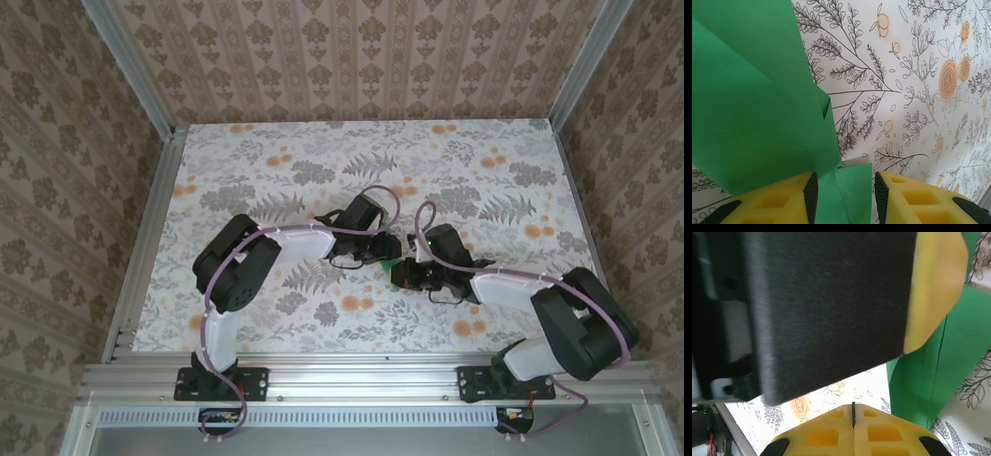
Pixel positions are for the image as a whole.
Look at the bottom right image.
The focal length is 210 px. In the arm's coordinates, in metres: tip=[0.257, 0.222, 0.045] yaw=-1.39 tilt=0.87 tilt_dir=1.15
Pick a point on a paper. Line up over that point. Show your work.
Paper: pixel (944, 346)
Where the gripper would land: (889, 400)
Gap right in the image ≈ 0.029 m
Gap up in the image ≈ 0.029 m
Image right, in the arm's axes = (cos(yaw), sin(yaw)) = (cos(-1.39), sin(-1.39)) = (0.180, -0.984)
Image up, in the arm's axes = (-sin(yaw), cos(yaw)) = (0.984, 0.180)
Move = gap right × image right + gap up × image up = 0.029 × (0.180, -0.984) + 0.029 × (0.984, 0.180) = (0.034, -0.023) m
Goal = tip + move = (0.257, 0.222) + (0.034, -0.023) = (0.291, 0.199) m
Length of the move = √(0.034² + (-0.023)²) = 0.041 m
Lined up before moving (within 0.02 m)? 0.041 ≥ 0.02, so no
